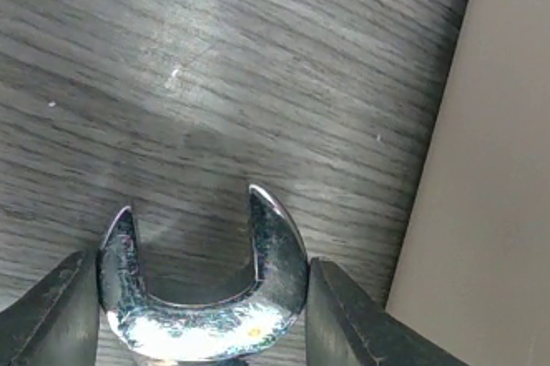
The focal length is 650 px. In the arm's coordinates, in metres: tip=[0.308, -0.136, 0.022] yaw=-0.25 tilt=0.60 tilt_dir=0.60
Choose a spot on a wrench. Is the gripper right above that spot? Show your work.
Wrench: at (191, 351)
Where the gripper would land: (195, 271)
Gap right in the picture ≈ -0.007 m
Gap up in the picture ≈ -0.011 m
Picture right, in the arm's axes = (cos(yaw), sin(yaw)) = (cos(-0.25), sin(-0.25)) = (0.969, -0.247)
Picture up, in the arm's axes = (-sin(yaw), cos(yaw)) = (0.247, 0.969)
Move = gap right × picture right + gap up × picture up = -0.007 × (0.969, -0.247) + (-0.011) × (0.247, 0.969) = (-0.009, -0.009) m
Goal = tip + move = (0.308, -0.136) + (-0.009, -0.009) = (0.299, -0.145) m
Distance to move = √((-0.009)² + (-0.009)²) = 0.013 m
Lined up (within 0.02 m)? 0.013 < 0.02, so yes
